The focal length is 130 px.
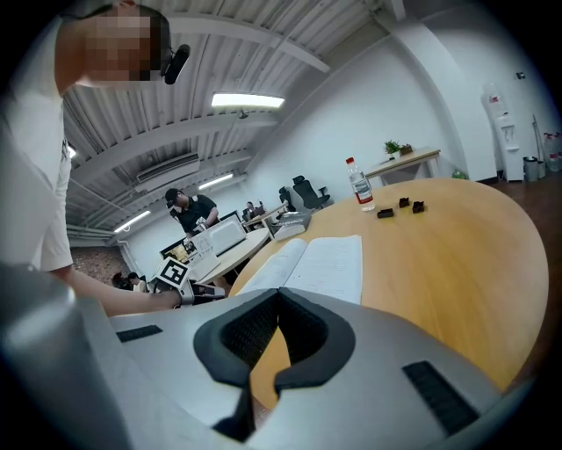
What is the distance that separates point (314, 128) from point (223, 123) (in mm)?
1851

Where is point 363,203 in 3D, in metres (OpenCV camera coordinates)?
(0.348, -0.077, 0.484)

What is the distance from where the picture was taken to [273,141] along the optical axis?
130.23 inches

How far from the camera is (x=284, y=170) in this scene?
360.2 centimetres

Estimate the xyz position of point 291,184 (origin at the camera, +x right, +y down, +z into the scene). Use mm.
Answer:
(367, -1090, 3670)

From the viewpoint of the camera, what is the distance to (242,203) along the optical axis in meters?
5.123

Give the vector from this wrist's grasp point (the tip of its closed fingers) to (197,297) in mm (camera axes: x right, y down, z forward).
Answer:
(-201, 138, 172)

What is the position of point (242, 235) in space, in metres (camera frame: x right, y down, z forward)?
(-0.342, 0.129, 1.215)

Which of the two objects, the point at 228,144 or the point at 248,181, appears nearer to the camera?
the point at 228,144

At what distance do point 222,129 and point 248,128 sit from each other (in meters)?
1.186

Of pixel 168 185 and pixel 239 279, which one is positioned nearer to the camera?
pixel 239 279

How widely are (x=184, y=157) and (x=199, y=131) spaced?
34.66 inches

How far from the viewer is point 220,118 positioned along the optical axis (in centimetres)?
203.7

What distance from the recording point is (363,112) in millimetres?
1626

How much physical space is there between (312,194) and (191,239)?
277.9 centimetres

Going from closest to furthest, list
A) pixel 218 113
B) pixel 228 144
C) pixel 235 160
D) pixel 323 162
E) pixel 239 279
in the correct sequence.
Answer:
pixel 239 279
pixel 218 113
pixel 323 162
pixel 228 144
pixel 235 160

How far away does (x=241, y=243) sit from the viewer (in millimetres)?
1174

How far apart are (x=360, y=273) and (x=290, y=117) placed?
11.413ft

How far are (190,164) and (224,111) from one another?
1386 millimetres

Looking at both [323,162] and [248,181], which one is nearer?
[323,162]

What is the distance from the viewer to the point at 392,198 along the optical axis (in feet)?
1.530

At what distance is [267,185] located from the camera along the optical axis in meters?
4.456

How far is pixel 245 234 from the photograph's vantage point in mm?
1232

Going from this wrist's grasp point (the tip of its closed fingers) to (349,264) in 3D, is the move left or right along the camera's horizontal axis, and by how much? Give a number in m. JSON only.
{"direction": "right", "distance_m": 0.165}

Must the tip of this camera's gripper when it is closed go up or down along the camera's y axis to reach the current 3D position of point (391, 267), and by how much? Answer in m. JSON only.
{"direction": "down", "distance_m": 0.034}

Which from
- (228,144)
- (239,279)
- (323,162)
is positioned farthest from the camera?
(228,144)

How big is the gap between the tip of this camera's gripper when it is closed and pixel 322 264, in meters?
0.241
